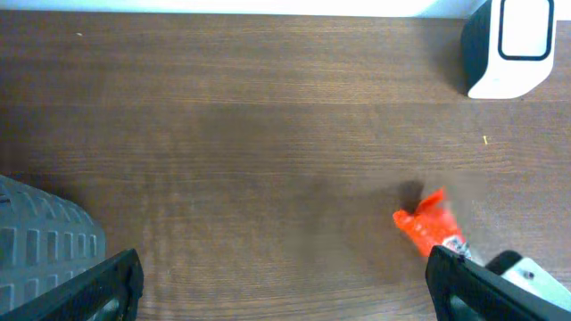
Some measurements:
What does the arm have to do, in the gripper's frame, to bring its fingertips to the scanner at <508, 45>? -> right 288 mm, up 44 mm, forward 330 mm
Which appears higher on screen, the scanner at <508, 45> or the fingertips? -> the scanner at <508, 45>
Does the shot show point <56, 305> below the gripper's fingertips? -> yes
